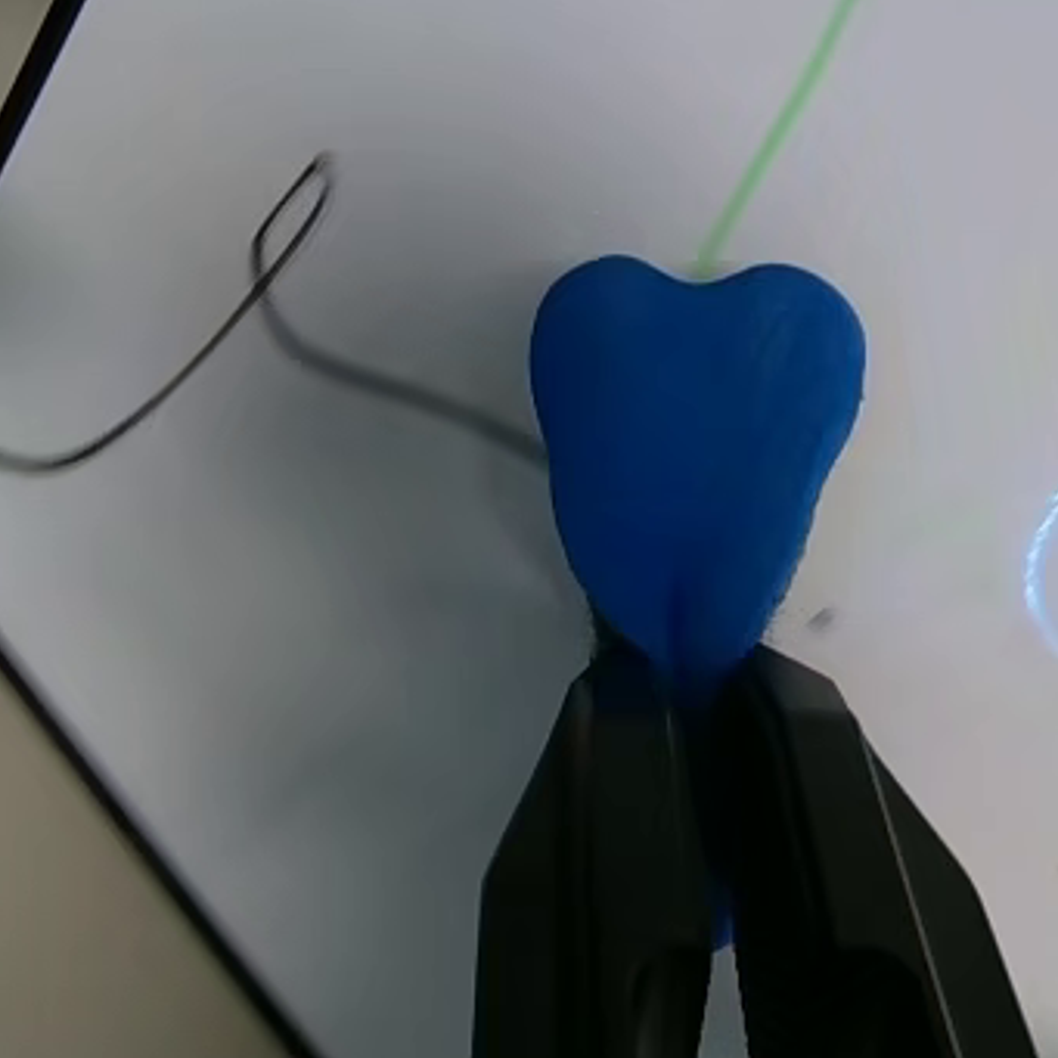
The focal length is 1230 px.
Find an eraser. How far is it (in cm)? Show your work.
Pixel: (699, 466)
Endpoints: (679, 689), (702, 284)
Size in the image = √((702 − 679)² + (689 − 284)²) = 406 px
True size ≈ 4.0 cm
Depth = focal length × true size ÷ size in the image = 1230 × 4.0 ÷ 406 = 12.1 cm
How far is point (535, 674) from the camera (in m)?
0.166
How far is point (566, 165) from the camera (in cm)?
15.6
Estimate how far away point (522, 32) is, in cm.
15.4
